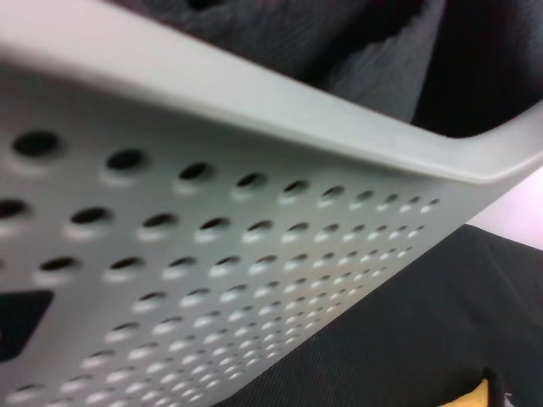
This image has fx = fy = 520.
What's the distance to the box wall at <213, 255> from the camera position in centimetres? Roughly 8.9 cm.
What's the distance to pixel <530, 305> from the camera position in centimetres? Roughly 56.4 cm.
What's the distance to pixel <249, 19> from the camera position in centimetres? Roughly 7.1 cm.
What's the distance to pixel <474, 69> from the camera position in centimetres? Roughly 11.6 cm.
